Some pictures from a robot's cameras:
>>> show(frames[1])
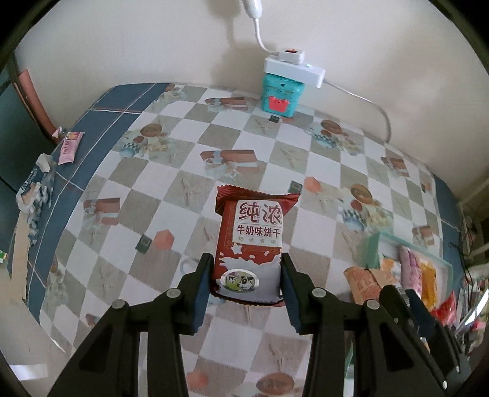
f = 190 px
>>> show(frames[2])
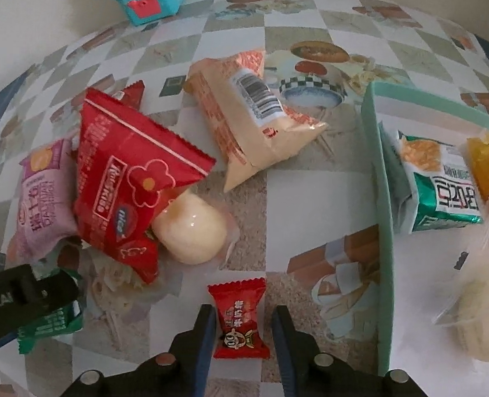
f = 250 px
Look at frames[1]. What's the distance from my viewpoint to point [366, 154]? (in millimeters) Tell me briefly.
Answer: Along the camera's viewing axis, point [366, 154] is 337 millimetres out.
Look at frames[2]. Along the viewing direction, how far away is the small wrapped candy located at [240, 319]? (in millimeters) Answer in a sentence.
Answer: The estimated depth of the small wrapped candy located at [240, 319] from the camera is 110 millimetres.
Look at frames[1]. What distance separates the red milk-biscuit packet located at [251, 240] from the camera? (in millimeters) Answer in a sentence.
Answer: Seen from the camera, the red milk-biscuit packet located at [251, 240] lies at a depth of 107 millimetres.
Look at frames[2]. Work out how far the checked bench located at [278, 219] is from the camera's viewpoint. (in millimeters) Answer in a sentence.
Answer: From where the picture was taken, the checked bench located at [278, 219] is about 141 millimetres away.
